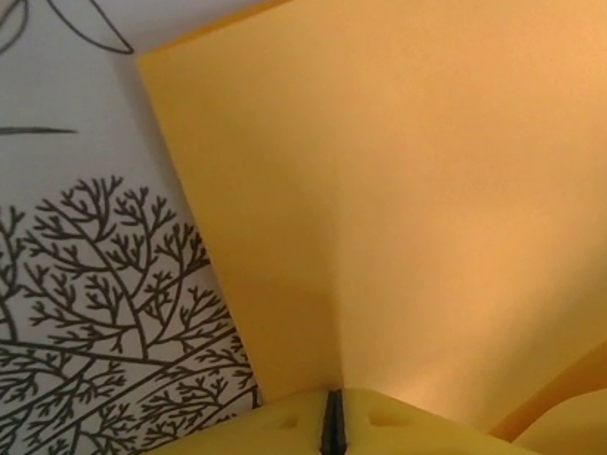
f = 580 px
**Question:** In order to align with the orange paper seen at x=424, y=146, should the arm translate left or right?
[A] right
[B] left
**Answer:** A

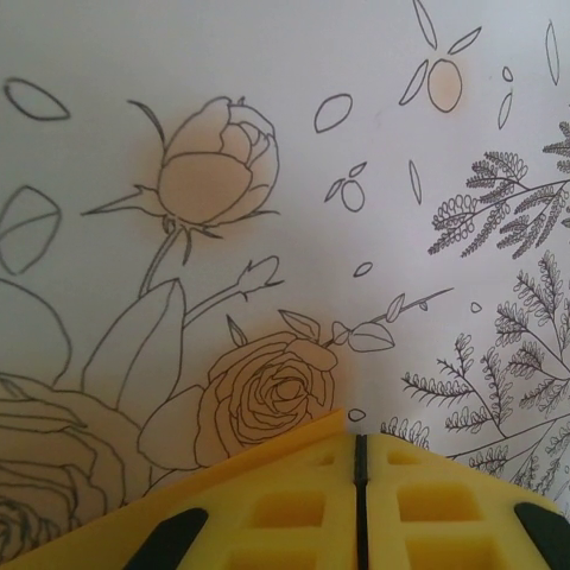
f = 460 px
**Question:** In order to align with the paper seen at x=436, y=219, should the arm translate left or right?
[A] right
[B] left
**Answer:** A

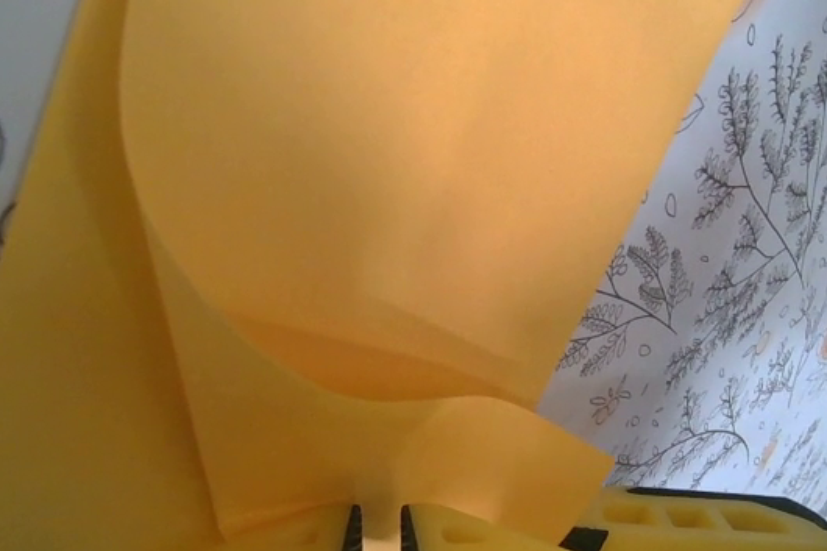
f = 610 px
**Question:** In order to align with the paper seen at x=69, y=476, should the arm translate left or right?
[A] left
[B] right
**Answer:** A

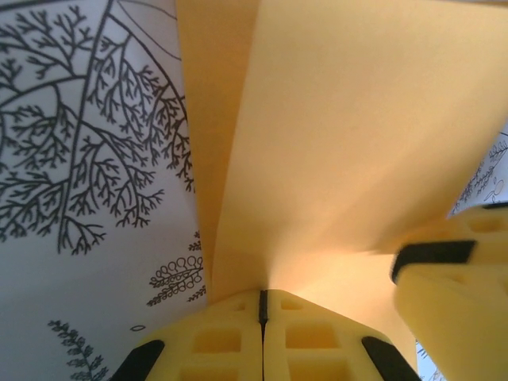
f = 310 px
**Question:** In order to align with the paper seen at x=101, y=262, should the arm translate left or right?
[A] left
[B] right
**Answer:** A

